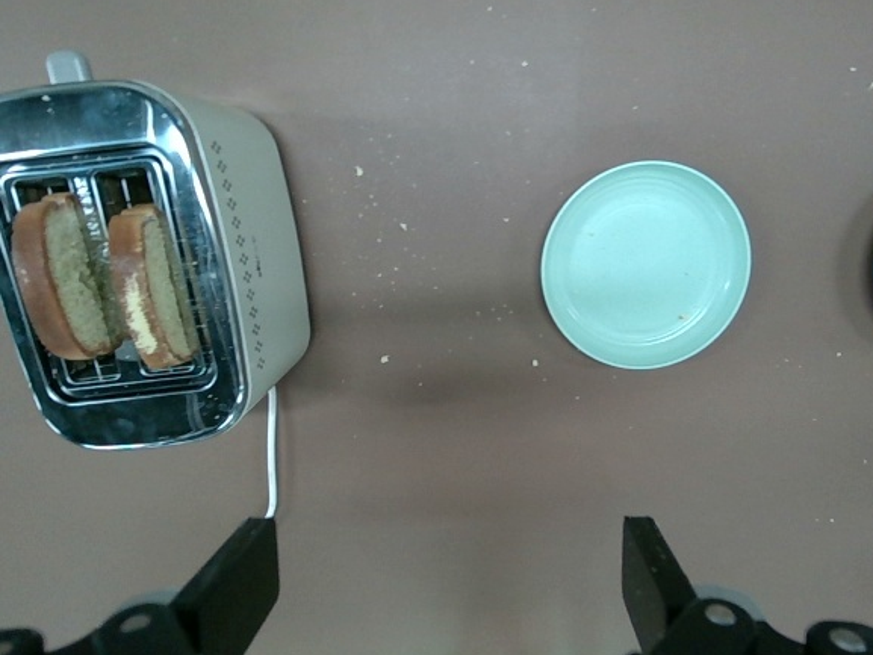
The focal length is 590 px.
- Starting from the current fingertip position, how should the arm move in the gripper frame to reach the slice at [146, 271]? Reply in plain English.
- To get to the slice at [146, 271]: 19.5 cm left, 6.7 cm up and 19.0 cm forward.
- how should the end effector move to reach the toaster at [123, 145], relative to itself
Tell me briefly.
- 22.2 cm left, 14.6 cm up and 21.7 cm forward.
